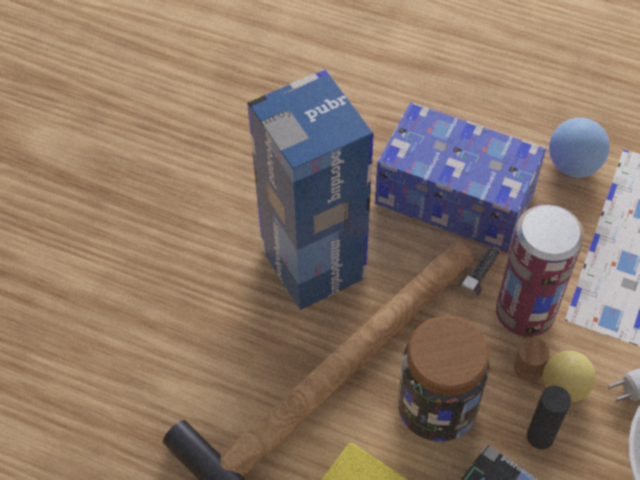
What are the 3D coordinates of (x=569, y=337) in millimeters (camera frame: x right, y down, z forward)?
(220, 86, 922)

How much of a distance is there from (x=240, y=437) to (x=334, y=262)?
169 millimetres

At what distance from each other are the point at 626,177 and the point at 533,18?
226mm

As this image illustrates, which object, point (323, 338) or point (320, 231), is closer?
point (320, 231)

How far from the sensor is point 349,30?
1130mm

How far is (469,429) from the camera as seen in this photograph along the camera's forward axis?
2.871ft

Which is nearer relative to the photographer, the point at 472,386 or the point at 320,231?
the point at 472,386

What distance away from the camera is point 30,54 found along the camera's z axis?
1.11 metres

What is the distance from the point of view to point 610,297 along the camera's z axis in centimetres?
94.4

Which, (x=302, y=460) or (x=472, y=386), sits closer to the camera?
(x=472, y=386)

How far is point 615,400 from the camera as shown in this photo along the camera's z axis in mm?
877

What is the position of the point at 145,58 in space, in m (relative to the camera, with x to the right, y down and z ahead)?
(-0.185, -0.193, 1.110)

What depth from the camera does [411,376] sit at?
0.81m

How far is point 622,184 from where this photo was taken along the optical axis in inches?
39.88

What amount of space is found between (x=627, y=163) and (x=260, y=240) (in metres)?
0.37

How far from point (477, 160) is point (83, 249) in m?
0.37

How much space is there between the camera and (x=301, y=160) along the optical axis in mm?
768
